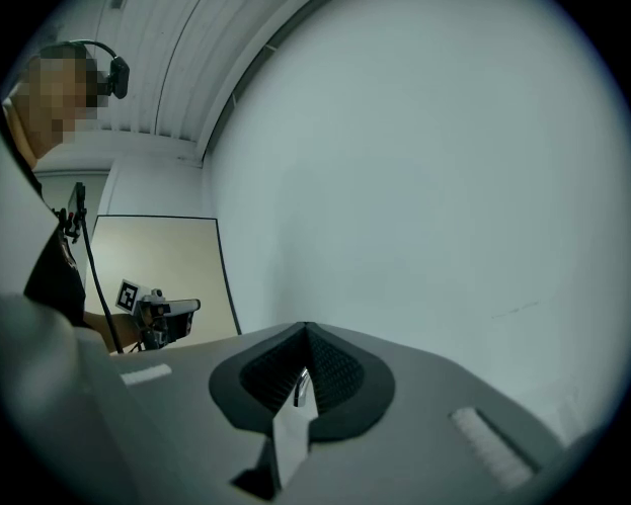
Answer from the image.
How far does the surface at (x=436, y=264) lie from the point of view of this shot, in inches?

10.1 inches.

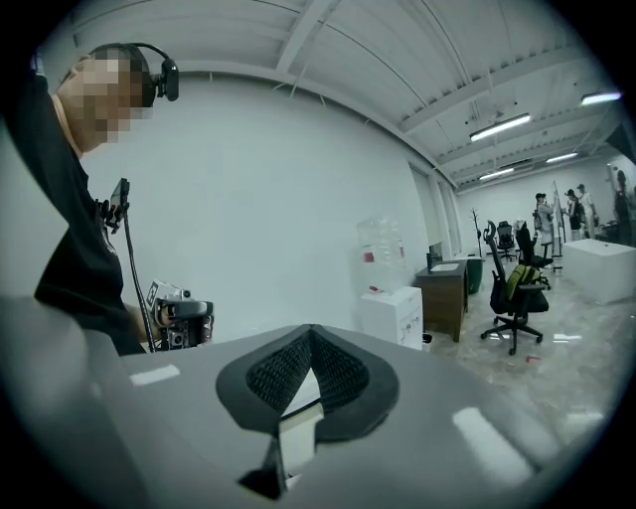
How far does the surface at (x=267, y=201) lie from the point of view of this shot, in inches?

34.6 inches.

